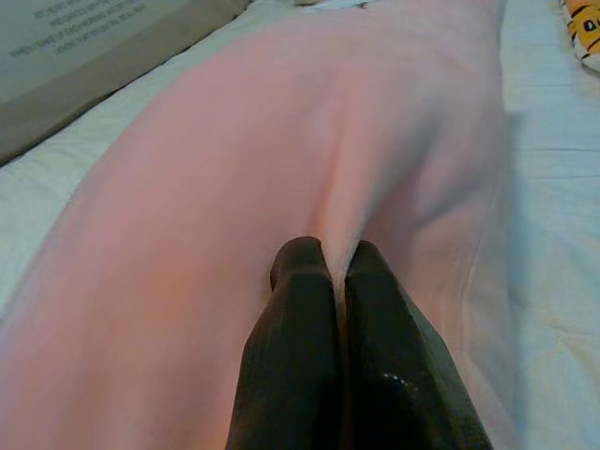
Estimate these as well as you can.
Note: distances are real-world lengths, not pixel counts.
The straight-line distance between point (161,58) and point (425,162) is 94.0 cm.
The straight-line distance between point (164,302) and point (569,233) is 24.1 cm.
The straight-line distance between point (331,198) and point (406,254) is 3.7 cm.
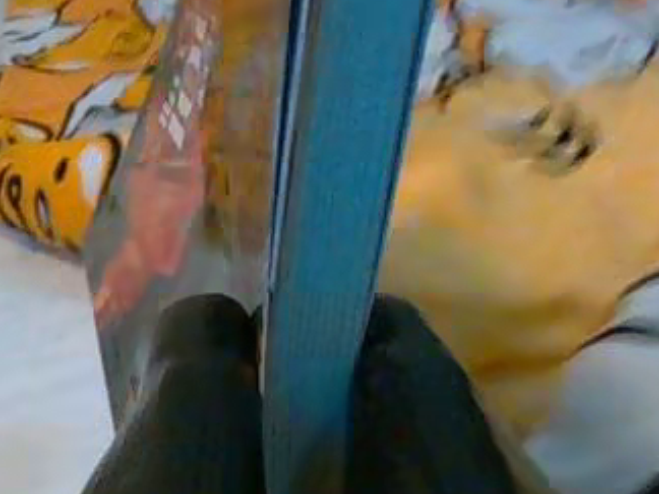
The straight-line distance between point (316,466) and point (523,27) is 55.0 cm.
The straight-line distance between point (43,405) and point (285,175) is 31.2 cm.
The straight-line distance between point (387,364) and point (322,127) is 2.2 cm.
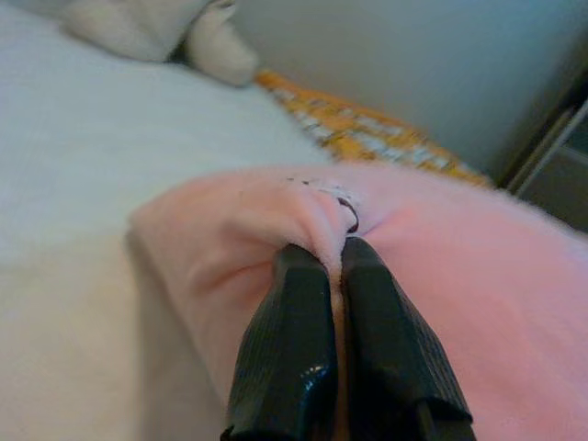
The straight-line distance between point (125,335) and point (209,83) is 81.9 cm.
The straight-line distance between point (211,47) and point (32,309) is 86.0 cm.
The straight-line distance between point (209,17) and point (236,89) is 18.2 cm.
